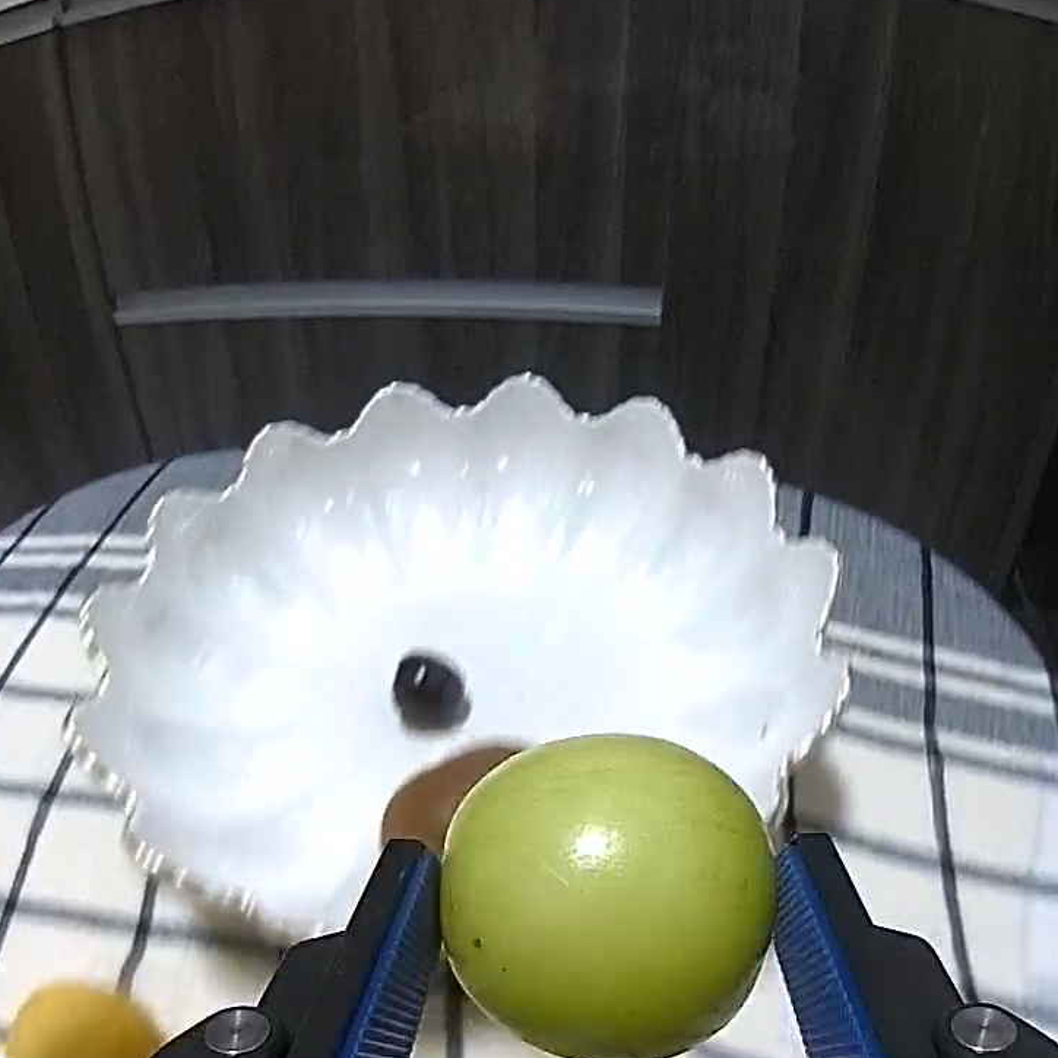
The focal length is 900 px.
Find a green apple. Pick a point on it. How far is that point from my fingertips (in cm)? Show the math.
Where the fingertips would meet: at (611, 871), depth ~ 12.9 cm
Green apple: at (608, 918), depth ~ 9.7 cm
Ahead = object depth - fingertip depth = 9.7 - 12.9 = -3.2 cm
Right of the fingertips ~ -0.1 cm
Down from the fingertips ~ -0.4 cm
Distance = sqrt(ahead**2 + right**2 + down**2) = sqrt((-3.2)**2 + (-0.1)**2 + (-0.4)**2) = 3.2 cm
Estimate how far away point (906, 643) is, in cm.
39.7
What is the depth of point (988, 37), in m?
0.581
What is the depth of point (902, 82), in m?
0.625
